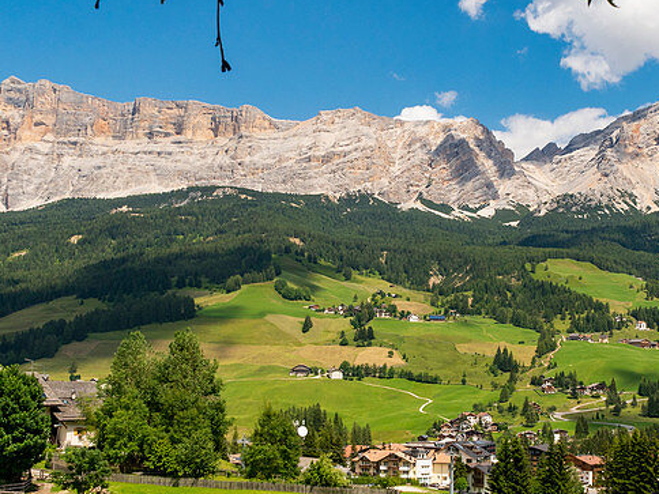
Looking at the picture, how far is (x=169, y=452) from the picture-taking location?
62659 millimetres

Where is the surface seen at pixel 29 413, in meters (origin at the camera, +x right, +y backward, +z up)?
(-18.10, -52.14, -10.52)

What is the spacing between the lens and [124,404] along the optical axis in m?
63.2

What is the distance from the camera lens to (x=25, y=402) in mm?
52154

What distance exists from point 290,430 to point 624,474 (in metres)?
31.8

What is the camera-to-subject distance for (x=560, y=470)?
230ft

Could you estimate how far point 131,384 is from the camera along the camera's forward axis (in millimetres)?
70365

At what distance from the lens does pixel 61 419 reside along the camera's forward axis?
3233 inches

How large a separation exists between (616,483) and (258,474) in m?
31.6

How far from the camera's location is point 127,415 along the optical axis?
61.1 metres

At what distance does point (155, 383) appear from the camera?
2657 inches

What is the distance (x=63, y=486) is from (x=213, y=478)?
18.2 metres

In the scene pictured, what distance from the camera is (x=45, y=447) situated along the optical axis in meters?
53.7

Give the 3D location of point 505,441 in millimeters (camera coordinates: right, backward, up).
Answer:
(17955, -74410, -19798)

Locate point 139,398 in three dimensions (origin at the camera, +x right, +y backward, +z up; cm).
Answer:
(-1462, -6534, -1230)

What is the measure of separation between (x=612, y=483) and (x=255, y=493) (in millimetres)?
29208

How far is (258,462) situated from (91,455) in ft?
78.6
